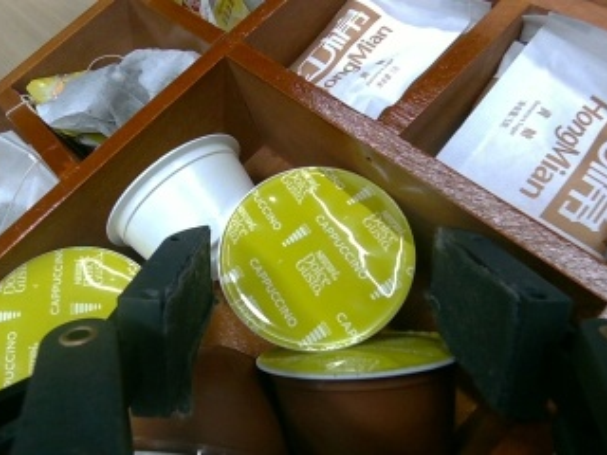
closest to cam between the surface at (344, 228) and the surface at (33, 27)?
Answer: the surface at (344, 228)
please estimate depth for the surface at (14, 306)
(Unit: meters)
Answer: 0.115 metres
What distance is the tilted green-lidded capsule at pixel (315, 256) from the camera at? (Unit: meters)
Answer: 0.112 metres
Could you tell me how far apart the tilted green-lidded capsule at pixel (315, 256) and the surface at (293, 101) really are? (Unit: meters)
Answer: 0.045 metres
How much distance separates the camera from the surface at (293, 101)? (Unit: meters)
Answer: 0.117 metres
the depth at the surface at (95, 313)? (Unit: meters)
Answer: 0.120 metres
how far is it the surface at (33, 27) to the surface at (344, 228)
(Unit: meters)
Answer: 0.254 metres
